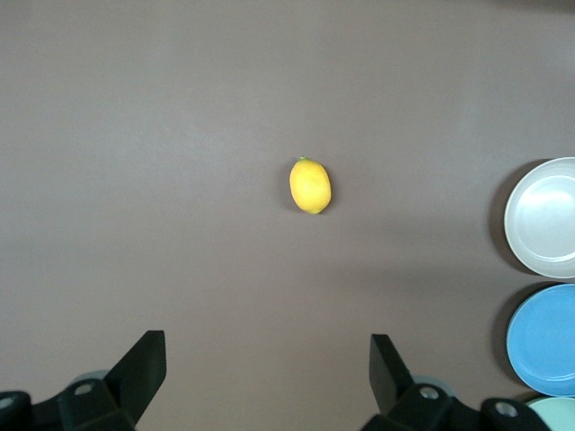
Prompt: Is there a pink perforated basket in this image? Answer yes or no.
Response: No

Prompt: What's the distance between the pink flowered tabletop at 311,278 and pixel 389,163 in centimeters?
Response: I can't see the pink flowered tabletop here.

Prompt: How far does the camera sit from pixel 354,269 in centimeters?
Response: Approximately 60.1 centimeters

Prompt: Locate the lemon and estimate the distance from the camera (centimeters).
Response: 310,187, 53.1 centimeters

